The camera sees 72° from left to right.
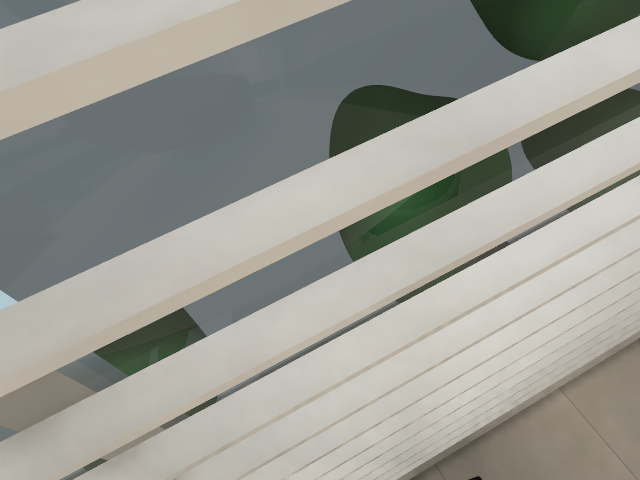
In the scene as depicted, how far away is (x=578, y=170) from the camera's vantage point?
14.00 inches

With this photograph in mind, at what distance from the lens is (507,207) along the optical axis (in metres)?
0.344

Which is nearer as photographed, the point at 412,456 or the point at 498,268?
the point at 498,268

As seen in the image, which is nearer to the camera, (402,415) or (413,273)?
(413,273)

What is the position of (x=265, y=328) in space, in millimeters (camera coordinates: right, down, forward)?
(-39, 63, 312)

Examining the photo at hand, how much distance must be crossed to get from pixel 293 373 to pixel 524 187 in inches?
10.10

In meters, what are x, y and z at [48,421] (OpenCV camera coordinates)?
(-0.182, 0.122, 0.295)

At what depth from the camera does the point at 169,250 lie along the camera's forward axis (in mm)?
221

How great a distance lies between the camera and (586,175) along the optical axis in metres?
0.352

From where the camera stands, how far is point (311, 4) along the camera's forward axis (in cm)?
13.6

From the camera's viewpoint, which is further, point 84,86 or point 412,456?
point 412,456

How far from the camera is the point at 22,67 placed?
12.0cm

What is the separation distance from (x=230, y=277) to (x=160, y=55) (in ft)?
0.373

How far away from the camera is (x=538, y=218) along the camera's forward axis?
0.338 m

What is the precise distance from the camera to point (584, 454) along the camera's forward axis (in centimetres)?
164.5

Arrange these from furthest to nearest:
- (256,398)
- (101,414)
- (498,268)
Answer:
(498,268), (256,398), (101,414)

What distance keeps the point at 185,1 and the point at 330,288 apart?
0.742ft

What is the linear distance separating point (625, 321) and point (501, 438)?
87.3 centimetres

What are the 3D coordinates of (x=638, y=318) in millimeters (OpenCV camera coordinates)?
(767, 189, 1059)

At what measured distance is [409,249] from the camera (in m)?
0.334

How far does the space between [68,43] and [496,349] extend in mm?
622

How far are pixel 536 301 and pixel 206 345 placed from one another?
40.7cm

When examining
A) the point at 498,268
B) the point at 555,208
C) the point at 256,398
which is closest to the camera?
the point at 555,208
